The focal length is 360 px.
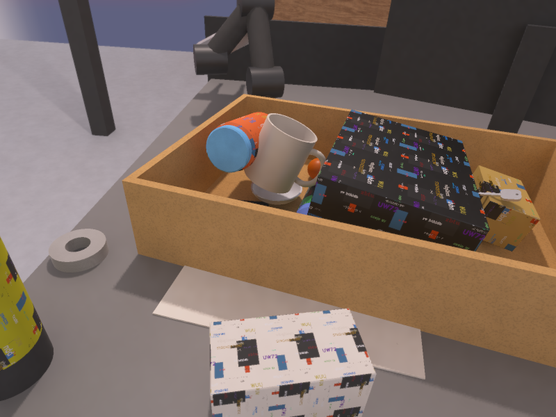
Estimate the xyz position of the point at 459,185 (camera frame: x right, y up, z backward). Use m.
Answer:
(0.233, 0.030, -0.469)

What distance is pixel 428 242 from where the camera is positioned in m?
0.376

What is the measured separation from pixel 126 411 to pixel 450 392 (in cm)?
31.7

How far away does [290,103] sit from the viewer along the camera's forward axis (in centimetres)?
73.8

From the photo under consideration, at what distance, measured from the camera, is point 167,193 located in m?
0.439

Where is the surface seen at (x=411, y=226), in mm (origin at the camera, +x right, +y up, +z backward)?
(153, -21, -417)

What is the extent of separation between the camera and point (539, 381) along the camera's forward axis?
0.383 metres

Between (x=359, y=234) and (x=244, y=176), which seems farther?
(x=244, y=176)

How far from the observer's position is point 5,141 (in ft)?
7.379

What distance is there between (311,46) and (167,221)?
96.6cm

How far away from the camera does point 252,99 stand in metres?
0.758

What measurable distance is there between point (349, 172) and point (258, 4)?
1.888ft

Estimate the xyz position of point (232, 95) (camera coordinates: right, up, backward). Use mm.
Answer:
(-144, 357, -1149)

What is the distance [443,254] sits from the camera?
367mm

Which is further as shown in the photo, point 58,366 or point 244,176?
point 244,176

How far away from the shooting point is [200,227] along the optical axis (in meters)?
0.452

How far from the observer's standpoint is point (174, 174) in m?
0.546

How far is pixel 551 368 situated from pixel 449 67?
61.6 cm

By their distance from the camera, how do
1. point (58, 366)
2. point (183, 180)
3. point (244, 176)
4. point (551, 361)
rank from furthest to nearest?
1. point (244, 176)
2. point (183, 180)
3. point (551, 361)
4. point (58, 366)

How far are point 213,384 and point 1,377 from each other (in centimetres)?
20.4

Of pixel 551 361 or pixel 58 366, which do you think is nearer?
pixel 58 366

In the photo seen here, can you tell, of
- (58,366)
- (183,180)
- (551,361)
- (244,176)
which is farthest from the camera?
(244,176)

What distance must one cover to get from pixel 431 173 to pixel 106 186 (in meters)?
1.760
